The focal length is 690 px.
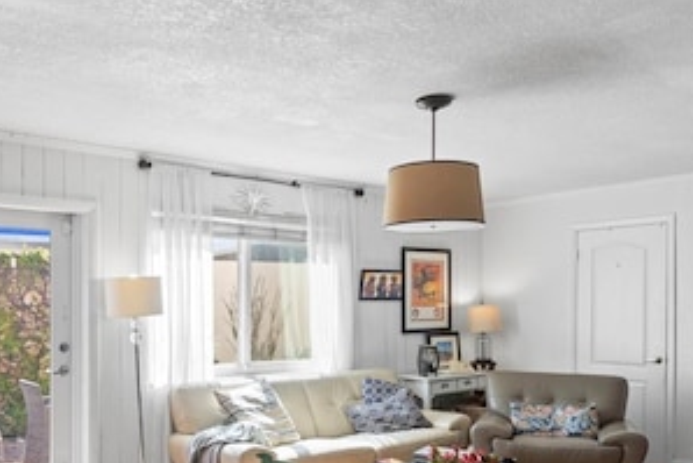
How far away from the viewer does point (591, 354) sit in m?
6.33

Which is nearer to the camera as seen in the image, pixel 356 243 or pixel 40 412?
pixel 40 412

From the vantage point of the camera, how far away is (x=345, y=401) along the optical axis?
5364 millimetres

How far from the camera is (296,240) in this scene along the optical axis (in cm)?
573

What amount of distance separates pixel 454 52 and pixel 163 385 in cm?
295

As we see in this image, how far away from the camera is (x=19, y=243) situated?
4237mm

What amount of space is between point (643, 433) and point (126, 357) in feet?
12.8

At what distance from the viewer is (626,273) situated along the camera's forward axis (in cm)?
615

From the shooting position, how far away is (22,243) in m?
4.25

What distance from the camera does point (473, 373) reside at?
6.32 m

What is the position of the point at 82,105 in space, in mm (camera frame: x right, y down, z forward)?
(-1397, -649, 3623)

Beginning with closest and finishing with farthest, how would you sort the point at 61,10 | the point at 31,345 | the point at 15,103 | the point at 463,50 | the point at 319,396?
the point at 61,10 → the point at 463,50 → the point at 15,103 → the point at 31,345 → the point at 319,396

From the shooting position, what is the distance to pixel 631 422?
5.56 m

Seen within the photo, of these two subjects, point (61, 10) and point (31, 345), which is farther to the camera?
point (31, 345)

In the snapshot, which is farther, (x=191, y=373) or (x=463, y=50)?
(x=191, y=373)

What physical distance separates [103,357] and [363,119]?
2.25 metres

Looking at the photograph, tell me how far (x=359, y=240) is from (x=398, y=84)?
2.87 meters

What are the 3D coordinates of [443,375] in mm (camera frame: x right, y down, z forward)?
(832, 1287, 6066)

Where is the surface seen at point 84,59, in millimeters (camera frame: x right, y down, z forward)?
(-1125, -723, 2965)

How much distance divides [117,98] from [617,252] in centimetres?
451

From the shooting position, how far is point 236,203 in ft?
17.4

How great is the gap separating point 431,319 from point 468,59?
3955mm

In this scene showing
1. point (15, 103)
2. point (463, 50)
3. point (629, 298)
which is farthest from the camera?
point (629, 298)
